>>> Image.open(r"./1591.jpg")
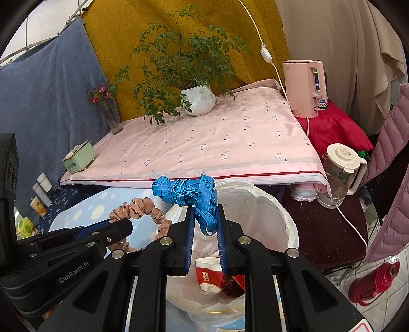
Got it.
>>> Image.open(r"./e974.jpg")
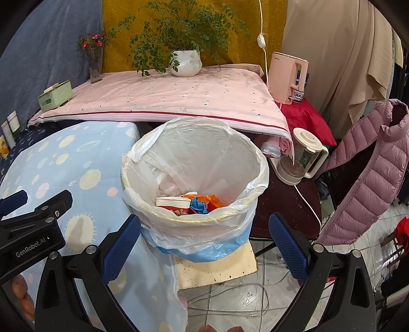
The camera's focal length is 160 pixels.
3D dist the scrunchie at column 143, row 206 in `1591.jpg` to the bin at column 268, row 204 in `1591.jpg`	21.6 centimetres
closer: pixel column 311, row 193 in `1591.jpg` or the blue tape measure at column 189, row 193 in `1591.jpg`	The blue tape measure at column 189, row 193 in `1591.jpg`
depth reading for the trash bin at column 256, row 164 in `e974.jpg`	27.7 centimetres
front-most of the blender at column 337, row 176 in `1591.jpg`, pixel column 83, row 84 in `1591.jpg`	The blender at column 337, row 176 in `1591.jpg`
